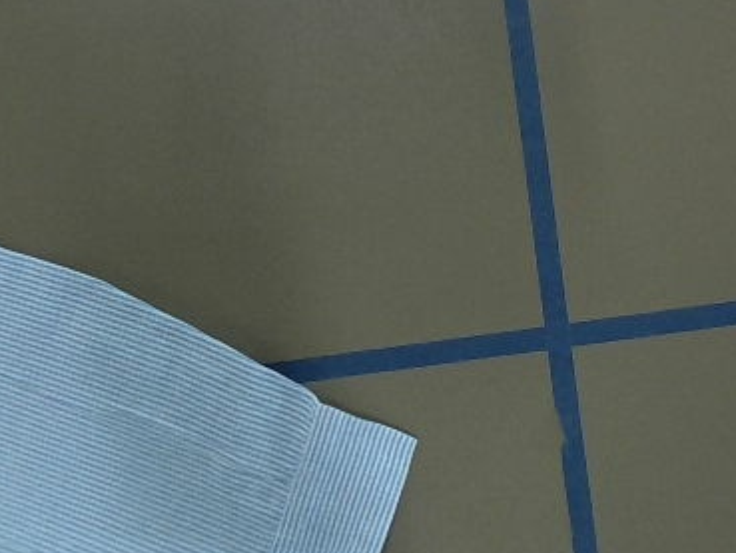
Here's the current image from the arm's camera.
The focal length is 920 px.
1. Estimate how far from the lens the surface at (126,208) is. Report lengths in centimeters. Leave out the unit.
39.3
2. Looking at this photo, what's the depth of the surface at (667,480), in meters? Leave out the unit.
0.375
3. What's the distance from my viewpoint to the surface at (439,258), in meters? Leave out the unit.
0.384
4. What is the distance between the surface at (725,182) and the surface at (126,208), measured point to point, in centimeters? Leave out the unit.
24.9
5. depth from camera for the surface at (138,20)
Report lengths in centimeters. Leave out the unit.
39.4
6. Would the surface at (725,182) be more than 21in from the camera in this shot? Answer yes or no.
no
